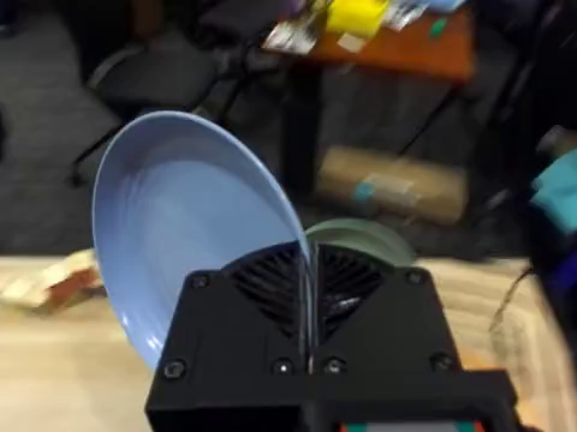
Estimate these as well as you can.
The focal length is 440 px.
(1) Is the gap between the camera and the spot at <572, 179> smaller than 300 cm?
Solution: yes
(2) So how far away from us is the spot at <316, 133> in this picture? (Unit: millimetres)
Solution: Roughly 1791 mm.
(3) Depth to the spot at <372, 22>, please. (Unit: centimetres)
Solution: Its depth is about 153.2 cm.
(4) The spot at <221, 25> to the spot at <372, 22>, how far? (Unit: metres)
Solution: The distance is about 0.874 m.
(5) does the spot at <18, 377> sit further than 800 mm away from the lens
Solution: no
